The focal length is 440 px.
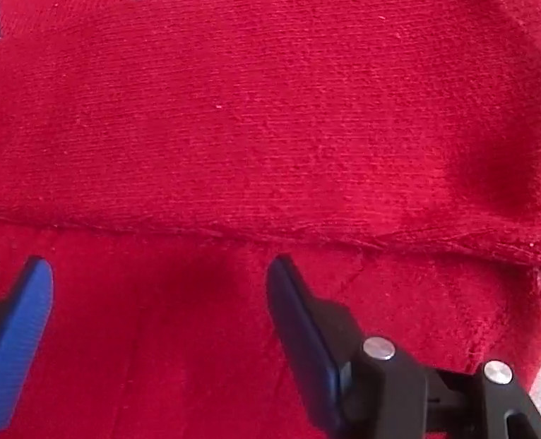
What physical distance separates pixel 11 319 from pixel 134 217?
6.6 centimetres

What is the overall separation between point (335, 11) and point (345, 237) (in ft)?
0.299

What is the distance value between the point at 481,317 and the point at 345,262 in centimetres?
5.1

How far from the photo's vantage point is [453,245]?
129mm

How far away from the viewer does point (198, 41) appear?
0.165 m

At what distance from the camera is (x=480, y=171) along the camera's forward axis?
0.139 m

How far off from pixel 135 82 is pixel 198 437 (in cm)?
13.5

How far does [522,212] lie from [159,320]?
126 mm

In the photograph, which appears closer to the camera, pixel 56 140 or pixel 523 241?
pixel 523 241

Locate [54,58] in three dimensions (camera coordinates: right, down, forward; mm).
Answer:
(-96, -73, 169)

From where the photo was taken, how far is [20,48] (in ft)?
0.580

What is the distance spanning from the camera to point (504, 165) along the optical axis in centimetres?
13.5

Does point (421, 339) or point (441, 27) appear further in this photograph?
point (441, 27)

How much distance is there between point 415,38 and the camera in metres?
0.152

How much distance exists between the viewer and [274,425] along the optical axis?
127 millimetres

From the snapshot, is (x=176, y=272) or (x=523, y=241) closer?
(x=523, y=241)

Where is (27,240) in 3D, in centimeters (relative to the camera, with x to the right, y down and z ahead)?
(-9.2, 1.0, 14.9)

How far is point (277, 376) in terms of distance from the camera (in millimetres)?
131

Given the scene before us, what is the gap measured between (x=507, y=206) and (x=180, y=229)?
11.2 cm

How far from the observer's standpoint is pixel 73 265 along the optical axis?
0.145m

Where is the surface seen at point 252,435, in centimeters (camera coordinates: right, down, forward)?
(-0.2, 6.8, 12.6)
